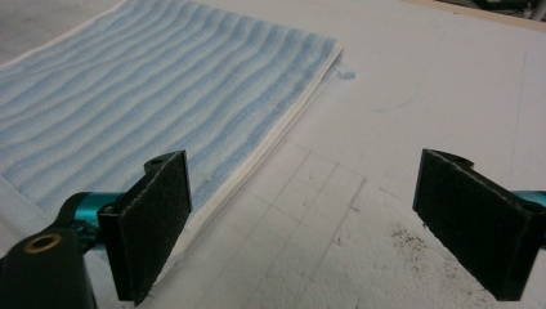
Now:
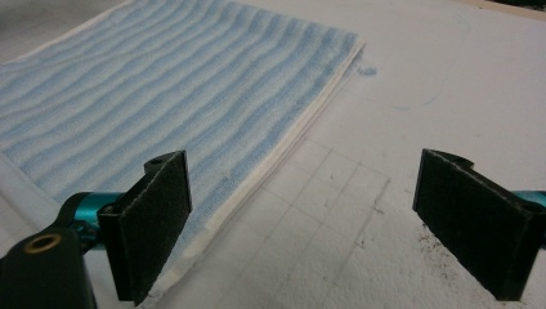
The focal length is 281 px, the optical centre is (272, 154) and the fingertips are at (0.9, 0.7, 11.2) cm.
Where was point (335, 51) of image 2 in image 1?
[315, 56]
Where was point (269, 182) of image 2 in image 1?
[250, 183]
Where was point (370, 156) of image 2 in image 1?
[347, 157]
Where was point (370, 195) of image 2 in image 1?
[347, 193]
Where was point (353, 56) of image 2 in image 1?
[331, 60]
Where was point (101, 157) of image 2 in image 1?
[84, 163]
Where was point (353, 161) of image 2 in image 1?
[331, 162]
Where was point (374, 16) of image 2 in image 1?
[352, 21]
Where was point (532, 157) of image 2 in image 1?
[499, 155]
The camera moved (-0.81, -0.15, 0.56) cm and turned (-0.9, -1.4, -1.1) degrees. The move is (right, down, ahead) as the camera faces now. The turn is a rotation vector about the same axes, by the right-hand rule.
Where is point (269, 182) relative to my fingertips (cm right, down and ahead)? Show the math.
In image 1: (250, 183)
Lens distortion: small
With the camera's turn undone = (250, 183) rotated by (0.9, 1.4, 1.1) degrees = (256, 178)
Parallax in x = 256 - 269 = -13 px
Pixels from centre = 256 - 272 = -16 px
Depth = (focal length · move right - pixels from centre · move ahead) / parallax = (281 · (-0.81) - (-16) · 0.56) / (-13) = (-227.61 - (-8.96)) / (-13) = -218.65 / (-13) = 16.8 cm
Right of the camera = (x - centre x) · depth / focal length = (269 - 272) · 16.8 / 281 = -0.2 cm
Down from the camera = (y - centre y) · depth / focal length = (182 - 154) · 16.8 / 281 = 1.7 cm
Offset = (right, down, depth) - fingertips = (-0.2, 1.7, 16.8) - (0.9, 0.7, 11.2) = (-1.1, 1.0, 5.6) cm
Between the fingers? no
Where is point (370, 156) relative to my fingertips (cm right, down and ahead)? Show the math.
In image 1: (347, 157)
Lens distortion: small
With the camera's turn undone = (347, 157) rotated by (0.9, 1.4, 1.1) degrees = (354, 154)
Parallax in x = 354 - 370 = -16 px
Pixels from centre = 354 - 272 = 82 px
Depth = (focal length · move right - pixels from centre · move ahead) / parallax = (281 · (-0.81) - 82 · 0.56) / (-16) = (-227.61 - 45.92) / (-16) = -273.53 / (-16) = 17.1 cm
Right of the camera = (x - centre x) · depth / focal length = (370 - 272) · 17.1 / 281 = 6.0 cm
Down from the camera = (y - centre y) · depth / focal length = (156 - 154) · 17.1 / 281 = 0.1 cm
Offset = (right, down, depth) - fingertips = (6.0, 0.1, 17.1) - (0.9, 0.7, 11.2) = (5.1, -0.6, 5.9) cm
Between the fingers? no
